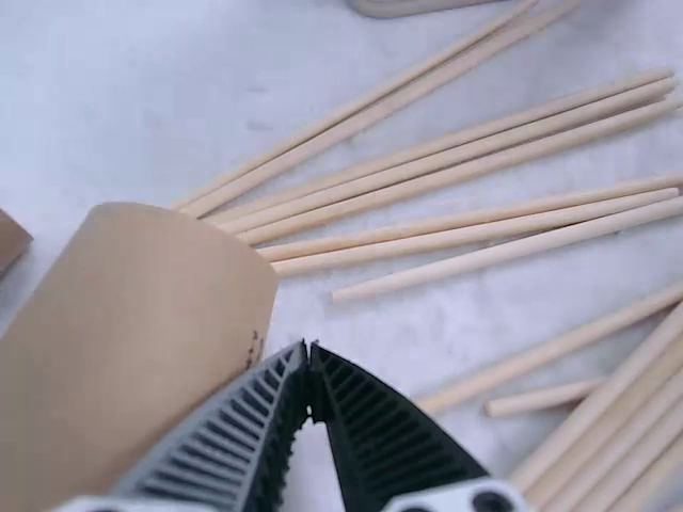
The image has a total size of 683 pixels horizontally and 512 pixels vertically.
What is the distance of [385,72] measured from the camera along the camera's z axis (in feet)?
0.660

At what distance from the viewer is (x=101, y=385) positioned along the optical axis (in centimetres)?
11.3

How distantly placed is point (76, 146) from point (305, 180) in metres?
0.099

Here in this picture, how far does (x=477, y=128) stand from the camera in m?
0.186

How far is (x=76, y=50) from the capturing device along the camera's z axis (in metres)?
0.221

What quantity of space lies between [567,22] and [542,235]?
0.325ft

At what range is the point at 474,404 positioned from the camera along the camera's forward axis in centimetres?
15.6

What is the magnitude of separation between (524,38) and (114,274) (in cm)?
18.4

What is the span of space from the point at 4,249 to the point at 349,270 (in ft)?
0.408

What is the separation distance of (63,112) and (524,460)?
22.3 cm

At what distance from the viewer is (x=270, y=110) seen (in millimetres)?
199

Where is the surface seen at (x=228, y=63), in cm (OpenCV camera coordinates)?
(-4.9, -8.4, 21.0)

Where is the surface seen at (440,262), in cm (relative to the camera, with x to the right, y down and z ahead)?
(3.4, 0.2, 16.8)

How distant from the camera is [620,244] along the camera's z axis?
171mm

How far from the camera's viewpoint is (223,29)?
217mm

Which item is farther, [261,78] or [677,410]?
[261,78]

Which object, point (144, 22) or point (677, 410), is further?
point (144, 22)

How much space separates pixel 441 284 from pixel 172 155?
11.8cm

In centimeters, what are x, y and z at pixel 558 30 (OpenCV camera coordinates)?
(9.1, -9.5, 20.2)

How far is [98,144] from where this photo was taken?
0.201m
